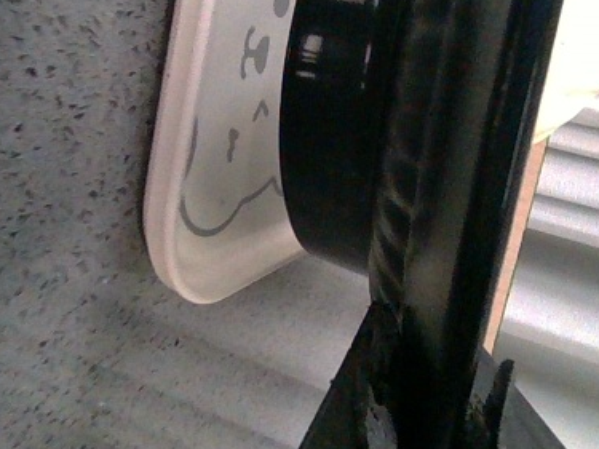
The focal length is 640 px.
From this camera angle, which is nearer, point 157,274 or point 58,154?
point 58,154

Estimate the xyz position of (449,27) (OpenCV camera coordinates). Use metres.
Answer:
(0.017, -0.023, 0.071)

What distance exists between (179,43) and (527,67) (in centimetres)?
10.6

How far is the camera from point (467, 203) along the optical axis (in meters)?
0.065

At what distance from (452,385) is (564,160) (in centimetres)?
40.8

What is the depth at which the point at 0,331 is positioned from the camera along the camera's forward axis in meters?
0.134

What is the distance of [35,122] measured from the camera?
126mm

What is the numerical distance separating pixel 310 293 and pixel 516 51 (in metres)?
0.272

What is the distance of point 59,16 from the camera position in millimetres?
123

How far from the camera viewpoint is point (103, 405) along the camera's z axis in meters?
0.177

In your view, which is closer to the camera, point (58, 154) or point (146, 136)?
point (58, 154)

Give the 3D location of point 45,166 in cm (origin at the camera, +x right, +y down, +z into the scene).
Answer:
(-5.1, -1.2, 13.2)

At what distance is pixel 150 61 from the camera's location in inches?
5.98

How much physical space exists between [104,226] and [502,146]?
115mm

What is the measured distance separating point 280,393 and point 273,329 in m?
0.051

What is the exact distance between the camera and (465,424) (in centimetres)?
7.2

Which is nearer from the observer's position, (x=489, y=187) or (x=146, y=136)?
(x=489, y=187)

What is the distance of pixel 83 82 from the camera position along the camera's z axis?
0.135m

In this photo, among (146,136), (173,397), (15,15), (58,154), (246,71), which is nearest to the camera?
(15,15)

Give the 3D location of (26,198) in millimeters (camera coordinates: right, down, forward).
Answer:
(-54, -5, 130)

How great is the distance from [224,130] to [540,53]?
13.1 centimetres

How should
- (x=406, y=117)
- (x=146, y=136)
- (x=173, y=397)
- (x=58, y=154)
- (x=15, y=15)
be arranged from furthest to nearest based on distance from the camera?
(x=173, y=397)
(x=146, y=136)
(x=58, y=154)
(x=15, y=15)
(x=406, y=117)

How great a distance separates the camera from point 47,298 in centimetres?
14.4
